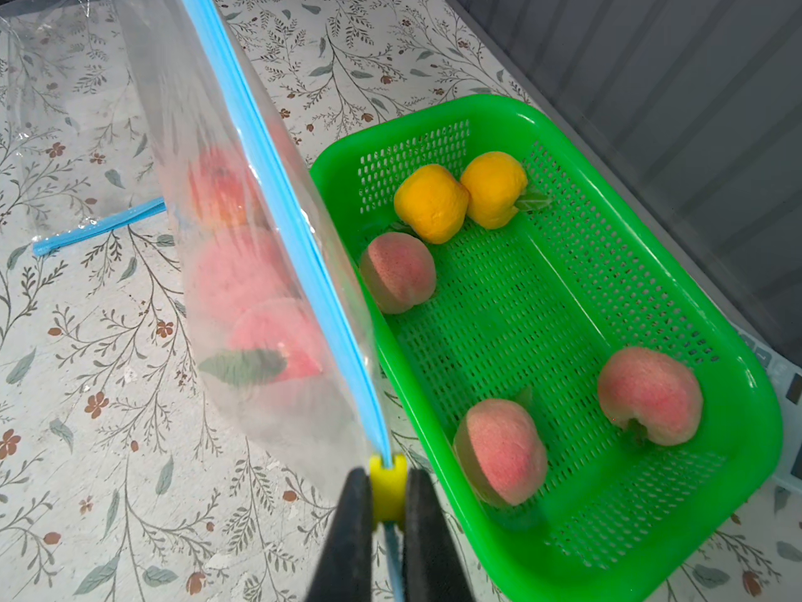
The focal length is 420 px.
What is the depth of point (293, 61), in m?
0.57
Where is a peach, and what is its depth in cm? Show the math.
Location: (650, 392)
Opposite edges: (639, 422), (668, 357)
Apparent span = sqrt((668 - 639)^2 + (422 - 357)^2) = 71 px
True span: about 5.5 cm
Depth = focal length * true span / apparent span = 420 * 5.5 / 71 = 32.5 cm
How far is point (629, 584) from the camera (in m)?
0.25
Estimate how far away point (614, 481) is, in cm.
35.6
